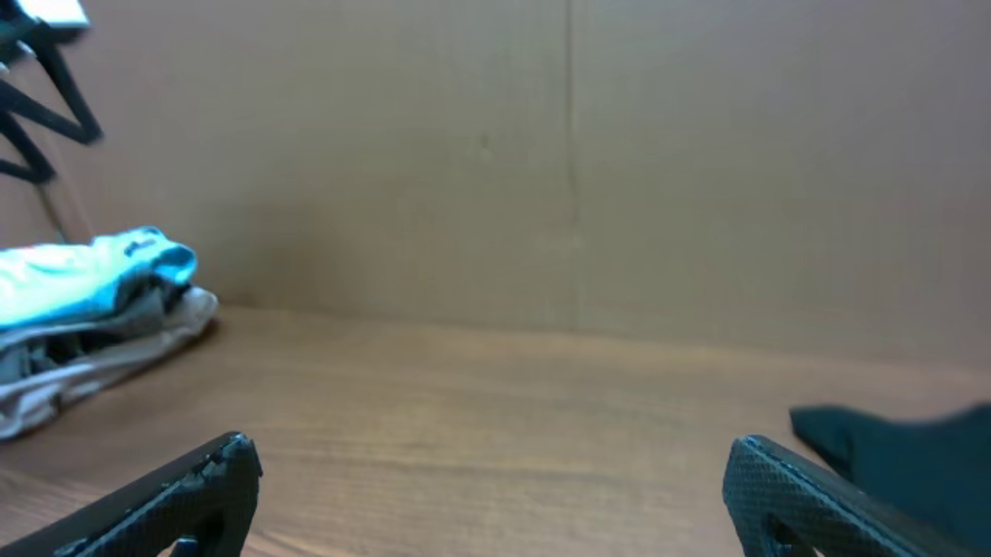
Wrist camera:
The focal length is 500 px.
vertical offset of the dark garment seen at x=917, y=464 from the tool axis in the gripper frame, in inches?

down 7.7in

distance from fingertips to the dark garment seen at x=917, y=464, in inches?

~16.1in

